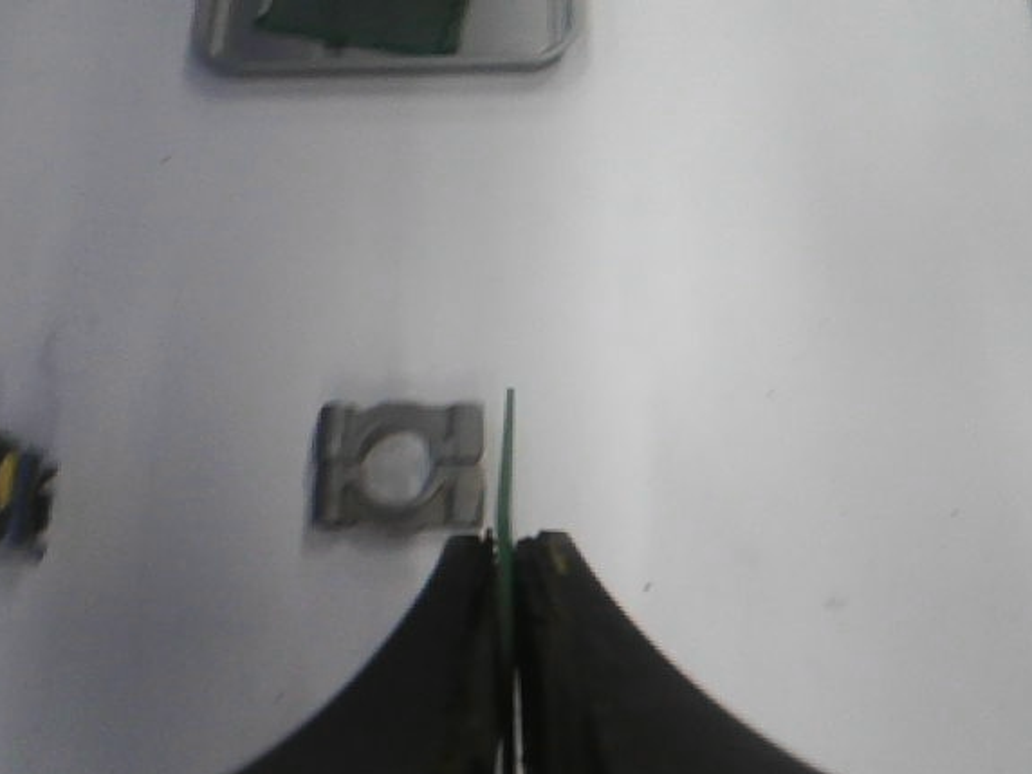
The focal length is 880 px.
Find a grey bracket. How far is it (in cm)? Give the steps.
Pixel: (450, 500)
Opposite edges: (316, 466), (479, 466)
Apparent size = 479 - 316 = 163 px
Physical size: about 5.1 cm
Distance from the camera = focal length * physical size / apparent size = 880 * 5.1 / 163 = 27.5 cm
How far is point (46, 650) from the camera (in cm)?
26.8
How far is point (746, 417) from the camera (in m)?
0.290
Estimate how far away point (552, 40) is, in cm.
34.2
